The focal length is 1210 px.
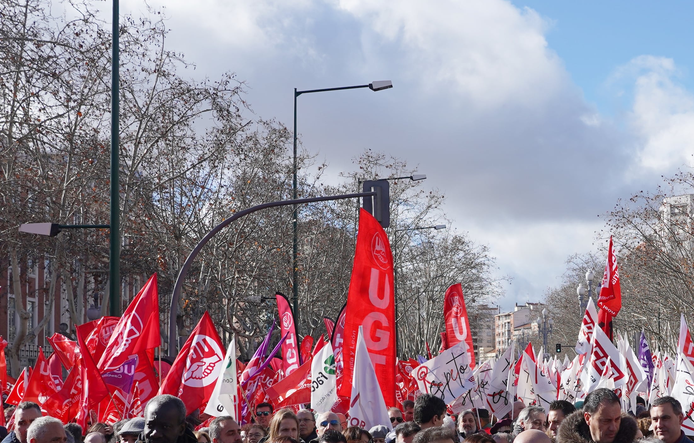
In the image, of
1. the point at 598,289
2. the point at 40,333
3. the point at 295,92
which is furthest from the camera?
the point at 40,333

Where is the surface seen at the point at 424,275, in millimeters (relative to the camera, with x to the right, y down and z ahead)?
(4274, 2941, 66067)

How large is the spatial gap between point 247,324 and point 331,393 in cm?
3974

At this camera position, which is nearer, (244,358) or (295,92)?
(295,92)

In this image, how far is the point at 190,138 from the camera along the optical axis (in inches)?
1318

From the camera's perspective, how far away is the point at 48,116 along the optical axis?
24627 mm

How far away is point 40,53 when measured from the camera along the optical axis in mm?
21560

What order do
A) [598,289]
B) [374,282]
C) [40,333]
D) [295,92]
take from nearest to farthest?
1. [374,282]
2. [598,289]
3. [295,92]
4. [40,333]

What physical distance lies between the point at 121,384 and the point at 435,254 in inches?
2135

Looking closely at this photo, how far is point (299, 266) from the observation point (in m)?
46.6

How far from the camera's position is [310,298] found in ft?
163

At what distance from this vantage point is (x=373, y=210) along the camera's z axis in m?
18.9

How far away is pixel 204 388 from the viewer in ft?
41.5

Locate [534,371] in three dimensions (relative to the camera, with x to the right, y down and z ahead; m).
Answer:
(2.13, 1.71, 13.56)

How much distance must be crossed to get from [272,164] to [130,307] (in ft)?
83.8

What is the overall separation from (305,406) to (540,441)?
33.3 ft

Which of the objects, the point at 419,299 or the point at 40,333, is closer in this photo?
the point at 40,333

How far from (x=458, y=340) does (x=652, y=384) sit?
3.89m

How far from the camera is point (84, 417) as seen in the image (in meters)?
12.7

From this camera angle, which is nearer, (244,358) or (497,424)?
(497,424)

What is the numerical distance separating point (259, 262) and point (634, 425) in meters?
36.4

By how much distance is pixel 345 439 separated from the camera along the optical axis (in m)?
7.11

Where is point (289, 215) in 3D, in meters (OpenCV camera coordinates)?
(-2.10, -0.20, 45.42)
